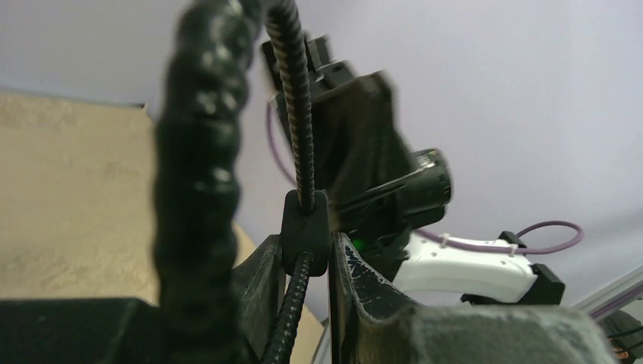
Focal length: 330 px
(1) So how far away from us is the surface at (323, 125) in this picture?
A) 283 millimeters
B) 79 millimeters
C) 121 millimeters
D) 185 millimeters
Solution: D)
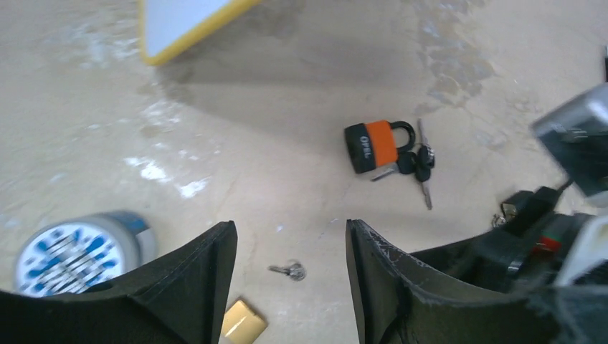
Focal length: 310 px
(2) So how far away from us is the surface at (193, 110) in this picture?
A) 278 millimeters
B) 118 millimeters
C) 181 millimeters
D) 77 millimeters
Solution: A)
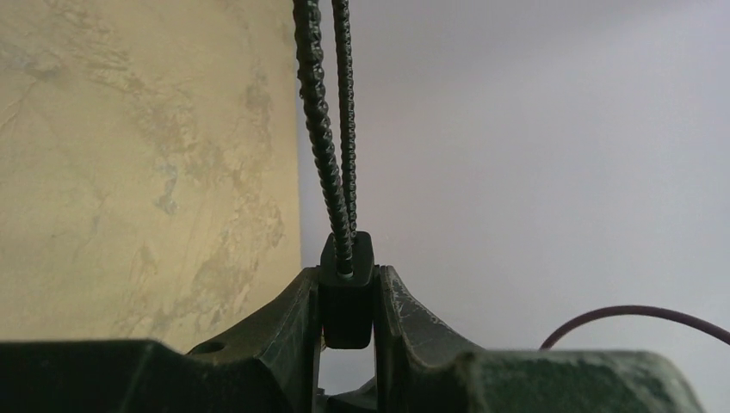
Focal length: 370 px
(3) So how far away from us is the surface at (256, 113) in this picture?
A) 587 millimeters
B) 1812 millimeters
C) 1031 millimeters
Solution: A)
